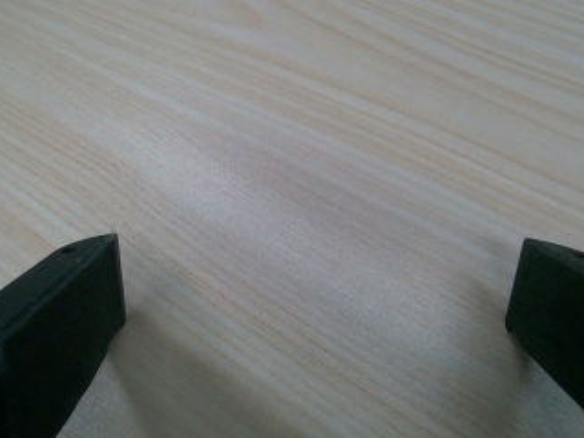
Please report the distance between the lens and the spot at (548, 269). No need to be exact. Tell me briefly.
The distance from the camera to the spot at (548, 269) is 3 in.
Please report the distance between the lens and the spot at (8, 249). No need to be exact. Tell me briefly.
The distance from the camera to the spot at (8, 249) is 4 in.
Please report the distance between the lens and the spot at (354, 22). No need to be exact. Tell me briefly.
The distance from the camera to the spot at (354, 22) is 6 in.
